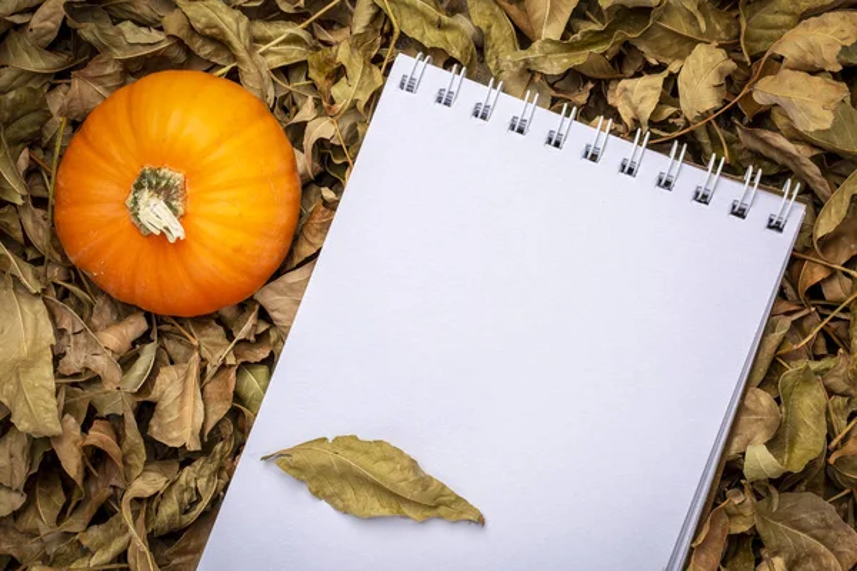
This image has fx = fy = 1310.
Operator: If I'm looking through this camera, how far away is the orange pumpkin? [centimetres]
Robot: 43.8 centimetres
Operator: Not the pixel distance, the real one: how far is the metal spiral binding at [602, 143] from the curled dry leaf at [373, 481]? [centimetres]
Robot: 14.2 centimetres
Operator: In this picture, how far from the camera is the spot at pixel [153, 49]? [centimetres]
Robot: 47.0 centimetres
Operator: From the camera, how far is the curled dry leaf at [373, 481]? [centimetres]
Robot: 44.6 centimetres
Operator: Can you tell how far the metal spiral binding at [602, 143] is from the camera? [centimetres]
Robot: 46.0 centimetres
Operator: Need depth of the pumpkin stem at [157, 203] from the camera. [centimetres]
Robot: 43.3 centimetres
